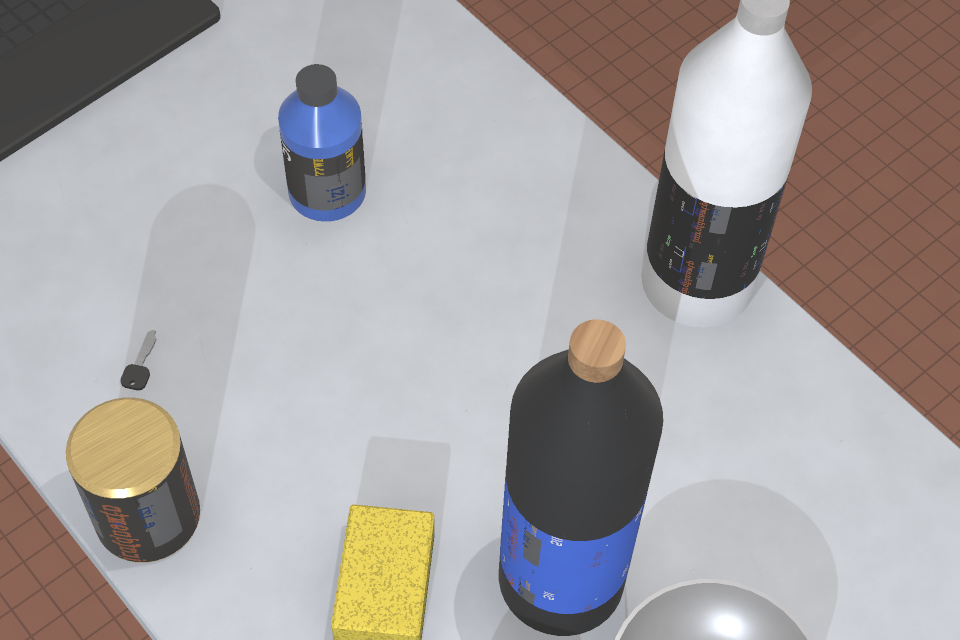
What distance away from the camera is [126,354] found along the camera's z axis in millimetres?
1207

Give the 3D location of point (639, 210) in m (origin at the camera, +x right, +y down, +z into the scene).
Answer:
(0.128, -0.088, 1.288)

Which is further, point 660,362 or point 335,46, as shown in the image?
point 335,46

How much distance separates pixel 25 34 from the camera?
135.8cm

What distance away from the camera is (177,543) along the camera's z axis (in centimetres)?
111.0

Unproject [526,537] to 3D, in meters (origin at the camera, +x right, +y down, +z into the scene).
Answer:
(0.029, 0.134, 0.989)

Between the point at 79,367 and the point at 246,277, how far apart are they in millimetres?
144

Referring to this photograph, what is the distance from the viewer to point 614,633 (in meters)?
1.097

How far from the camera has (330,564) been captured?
3.674ft

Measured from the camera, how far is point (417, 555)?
3.570ft

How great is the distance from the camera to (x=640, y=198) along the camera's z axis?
129.5cm

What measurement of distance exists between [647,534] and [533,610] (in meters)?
0.113

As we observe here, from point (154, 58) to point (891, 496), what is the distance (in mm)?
697

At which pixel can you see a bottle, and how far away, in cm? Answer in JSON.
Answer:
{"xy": [576, 482], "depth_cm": 89.9}

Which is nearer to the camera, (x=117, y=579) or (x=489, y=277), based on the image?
(x=117, y=579)

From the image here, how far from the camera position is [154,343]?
121.1 centimetres

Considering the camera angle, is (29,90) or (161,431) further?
(29,90)

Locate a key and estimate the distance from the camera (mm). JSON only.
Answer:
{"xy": [138, 369], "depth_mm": 1197}

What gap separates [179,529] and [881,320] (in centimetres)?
134.7
